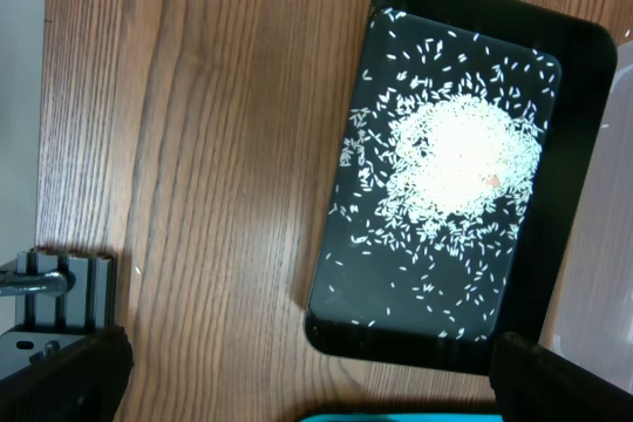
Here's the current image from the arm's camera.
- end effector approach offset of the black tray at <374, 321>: 173 millimetres
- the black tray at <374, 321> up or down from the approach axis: down
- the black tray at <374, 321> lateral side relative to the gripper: right
